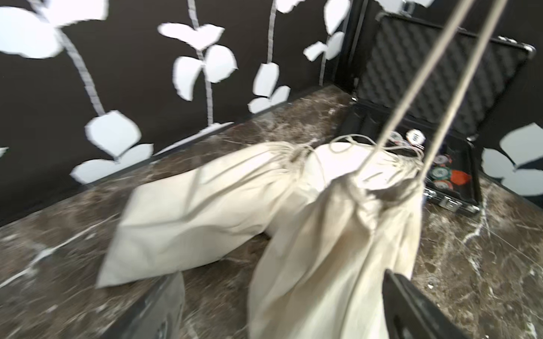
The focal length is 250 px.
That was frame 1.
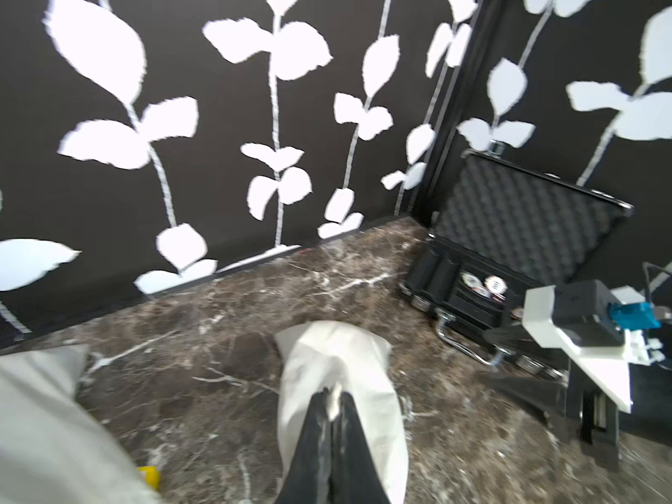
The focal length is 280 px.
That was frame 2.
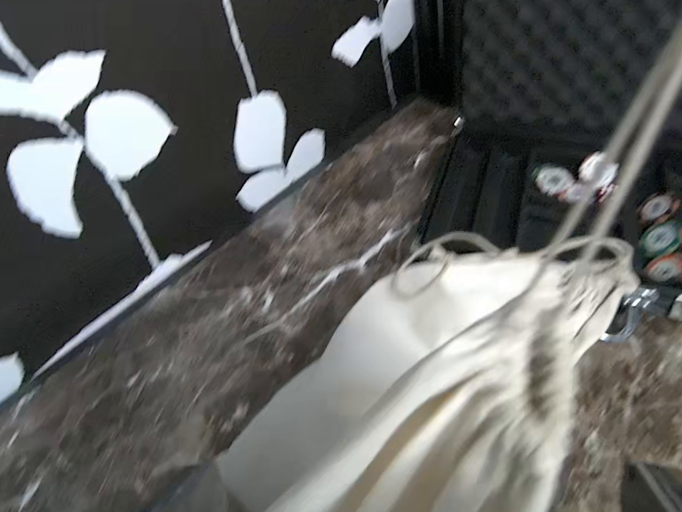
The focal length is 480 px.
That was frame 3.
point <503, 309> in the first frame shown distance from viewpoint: 38.1 centimeters
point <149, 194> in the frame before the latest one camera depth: 43.8 centimeters
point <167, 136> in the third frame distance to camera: 51.9 centimeters
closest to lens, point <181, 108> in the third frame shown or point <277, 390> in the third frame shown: point <277, 390> in the third frame shown
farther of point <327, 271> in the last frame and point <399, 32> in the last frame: point <399, 32> in the last frame
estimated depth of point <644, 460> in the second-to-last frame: 43.0 centimeters
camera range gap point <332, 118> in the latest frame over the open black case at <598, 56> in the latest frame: 19.0 centimeters
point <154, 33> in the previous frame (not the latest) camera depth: 33.7 centimeters
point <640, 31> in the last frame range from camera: 44.2 centimeters
